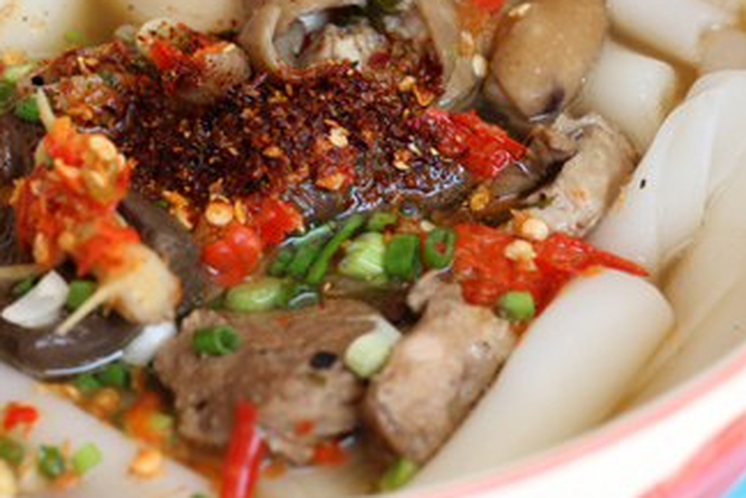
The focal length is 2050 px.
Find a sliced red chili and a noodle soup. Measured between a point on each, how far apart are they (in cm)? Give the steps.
Sliced red chili: pixel (523, 263), depth ≈ 21.3 cm
Noodle soup: pixel (245, 164), depth ≈ 21.7 cm
Gap in the image plane ≈ 3.1 cm
Depth gap = 21.7 - 21.3 = 0.4 cm
Total distance = √(gap in the image plane² + depth gap²) = √(3.1² + 0.4²) = 3.1 cm
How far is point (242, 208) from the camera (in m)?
0.22
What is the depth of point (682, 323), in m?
0.21
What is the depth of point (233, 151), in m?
0.22
